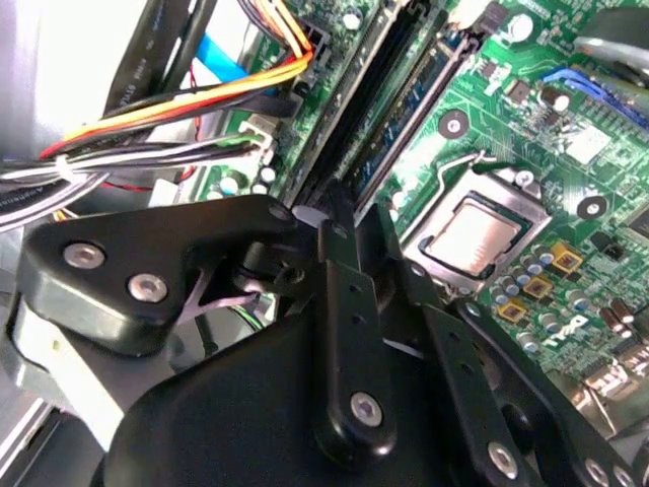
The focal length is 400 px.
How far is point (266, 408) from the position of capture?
6.5 centimetres

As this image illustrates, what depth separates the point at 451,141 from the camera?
0.163 meters

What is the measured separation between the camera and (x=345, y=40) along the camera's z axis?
142 mm

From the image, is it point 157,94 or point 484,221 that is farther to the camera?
point 484,221

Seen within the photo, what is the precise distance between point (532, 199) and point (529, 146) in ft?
0.074

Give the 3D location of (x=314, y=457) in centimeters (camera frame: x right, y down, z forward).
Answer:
(-0.1, 3.3, 6.1)

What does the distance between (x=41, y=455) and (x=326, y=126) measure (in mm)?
211

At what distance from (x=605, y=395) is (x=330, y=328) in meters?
0.231

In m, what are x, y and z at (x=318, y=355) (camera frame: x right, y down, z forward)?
(-0.001, 0.022, 0.076)

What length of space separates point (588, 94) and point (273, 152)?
4.75 inches

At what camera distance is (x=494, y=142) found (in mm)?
162

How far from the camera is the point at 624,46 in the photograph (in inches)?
3.79

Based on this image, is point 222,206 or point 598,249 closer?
point 222,206

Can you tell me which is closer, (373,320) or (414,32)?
(373,320)

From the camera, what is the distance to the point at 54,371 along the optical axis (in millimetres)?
75

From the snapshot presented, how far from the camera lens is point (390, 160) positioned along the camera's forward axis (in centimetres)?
15.4

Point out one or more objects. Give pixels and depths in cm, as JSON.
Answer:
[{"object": "processor socket", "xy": [477, 233], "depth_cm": 17.9}, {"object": "ram", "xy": [411, 116], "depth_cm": 14.3}]

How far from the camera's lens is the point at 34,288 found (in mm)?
68
